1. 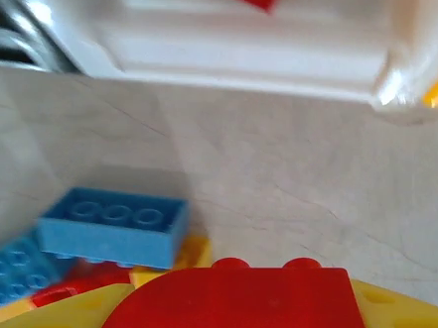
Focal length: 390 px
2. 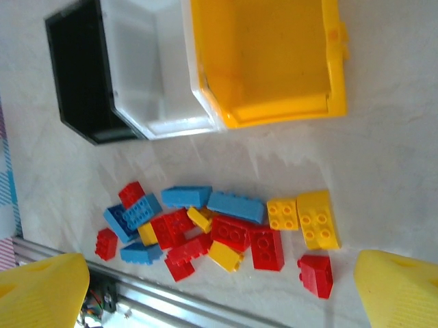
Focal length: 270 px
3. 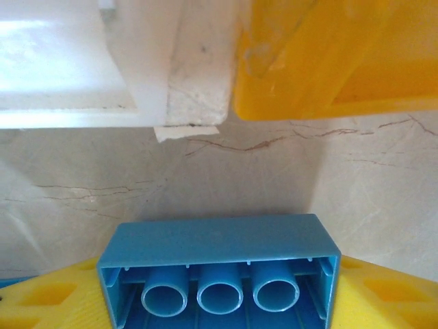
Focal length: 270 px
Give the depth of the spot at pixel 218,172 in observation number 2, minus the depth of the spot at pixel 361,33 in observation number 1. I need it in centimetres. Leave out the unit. 19.7
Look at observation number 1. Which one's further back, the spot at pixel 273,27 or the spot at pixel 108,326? spot at pixel 273,27
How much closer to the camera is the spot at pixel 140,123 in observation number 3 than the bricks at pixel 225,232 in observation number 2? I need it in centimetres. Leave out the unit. 28.4
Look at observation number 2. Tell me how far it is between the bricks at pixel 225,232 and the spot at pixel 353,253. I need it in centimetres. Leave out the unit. 14.1
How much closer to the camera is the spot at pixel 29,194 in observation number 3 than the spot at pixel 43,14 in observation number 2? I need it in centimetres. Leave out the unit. 40.4
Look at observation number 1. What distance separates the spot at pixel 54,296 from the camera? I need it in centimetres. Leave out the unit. 21.2
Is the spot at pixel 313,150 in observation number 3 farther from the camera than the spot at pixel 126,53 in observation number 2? Nope.
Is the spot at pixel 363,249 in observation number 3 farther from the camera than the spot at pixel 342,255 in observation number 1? Nope.
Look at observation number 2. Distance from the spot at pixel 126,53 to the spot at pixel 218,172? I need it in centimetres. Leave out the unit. 18.1
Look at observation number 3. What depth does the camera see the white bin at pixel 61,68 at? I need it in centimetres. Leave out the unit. 3.9
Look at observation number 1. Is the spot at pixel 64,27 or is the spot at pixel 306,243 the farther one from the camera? spot at pixel 306,243
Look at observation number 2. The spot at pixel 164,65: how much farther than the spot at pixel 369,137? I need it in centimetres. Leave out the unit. 10.7
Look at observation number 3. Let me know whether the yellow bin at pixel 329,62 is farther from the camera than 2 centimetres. Yep.
